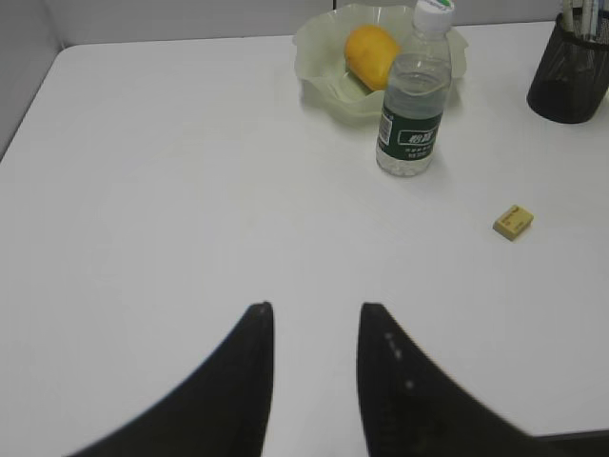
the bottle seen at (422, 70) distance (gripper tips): 346 millimeters
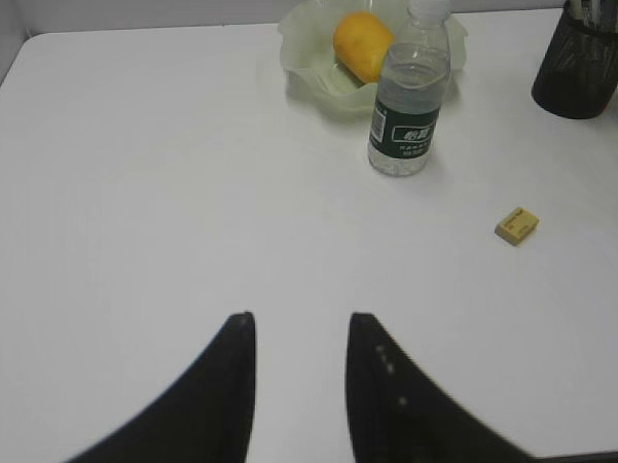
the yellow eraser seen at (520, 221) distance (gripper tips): 375 millimeters
